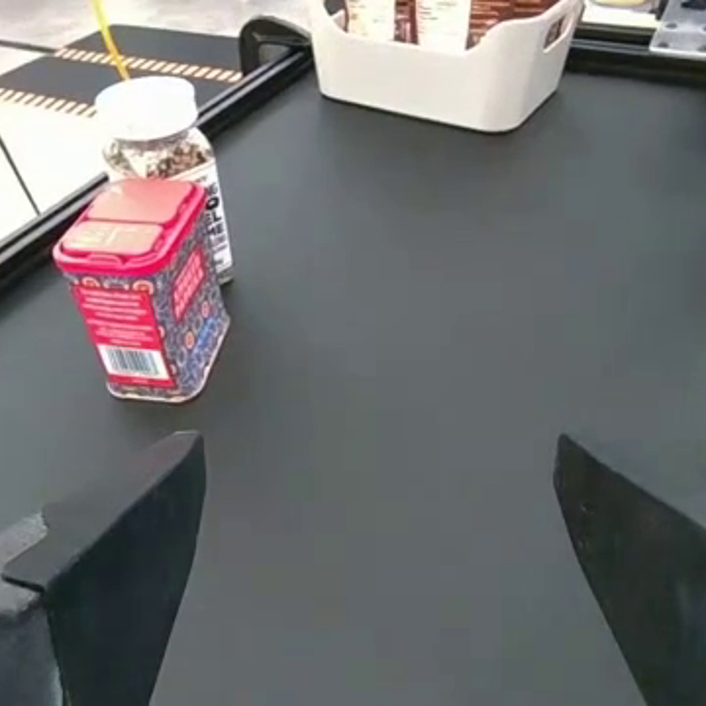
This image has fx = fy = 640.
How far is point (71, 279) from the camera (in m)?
0.25
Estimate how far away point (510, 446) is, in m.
0.27
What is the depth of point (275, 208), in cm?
41.6
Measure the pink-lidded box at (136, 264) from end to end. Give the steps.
Physical span ~ 9.9 cm
Endpoints: (122, 180), (161, 400)
Span in the image = sqrt((161 - 122)**2 + (400 - 180)**2) = 223 px
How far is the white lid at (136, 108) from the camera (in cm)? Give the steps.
Physical span ~ 4.6 cm
Endpoints: (97, 108), (197, 108)
Span in the image = 197 - 97 = 100 px
Distance from the camera = focal length * physical span / span in the image = 640 * 4.6 / 100 = 29.4 cm
